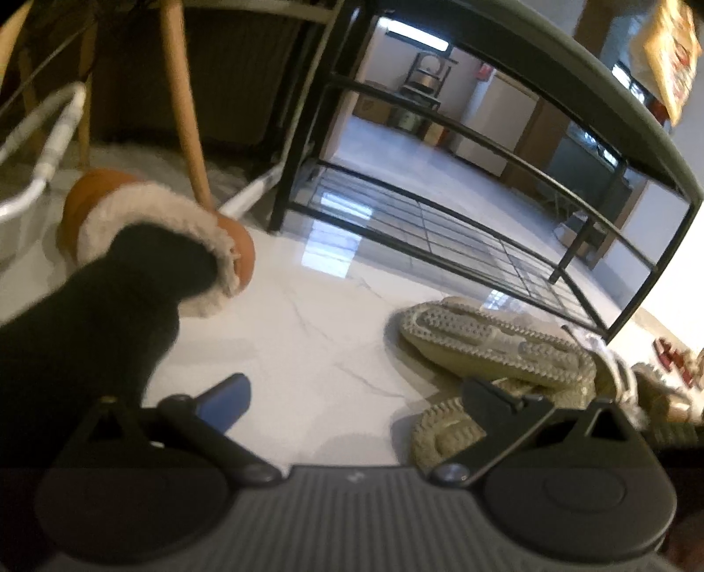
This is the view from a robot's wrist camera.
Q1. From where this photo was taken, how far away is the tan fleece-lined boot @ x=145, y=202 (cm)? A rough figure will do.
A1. The tan fleece-lined boot @ x=145, y=202 sits about 25 cm away.

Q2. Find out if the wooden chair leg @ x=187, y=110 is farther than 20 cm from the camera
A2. Yep.

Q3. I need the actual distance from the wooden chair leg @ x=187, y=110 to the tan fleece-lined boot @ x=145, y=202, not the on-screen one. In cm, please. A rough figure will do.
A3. My estimate is 17 cm.

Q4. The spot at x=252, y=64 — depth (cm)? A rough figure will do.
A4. That's 46 cm.

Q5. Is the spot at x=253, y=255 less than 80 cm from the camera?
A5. Yep.

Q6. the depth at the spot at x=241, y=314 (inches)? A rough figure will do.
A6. It's about 14 in away.

